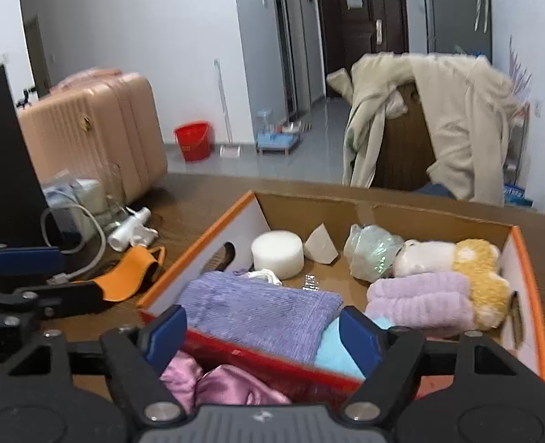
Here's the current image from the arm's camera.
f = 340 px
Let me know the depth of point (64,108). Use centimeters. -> 47.8 cm
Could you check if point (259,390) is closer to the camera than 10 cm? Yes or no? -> no
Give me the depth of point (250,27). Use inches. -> 99.3 in
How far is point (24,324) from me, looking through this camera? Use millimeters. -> 111 mm
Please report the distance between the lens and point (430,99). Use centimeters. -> 86.4 cm
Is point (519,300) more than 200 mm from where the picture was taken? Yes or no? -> yes
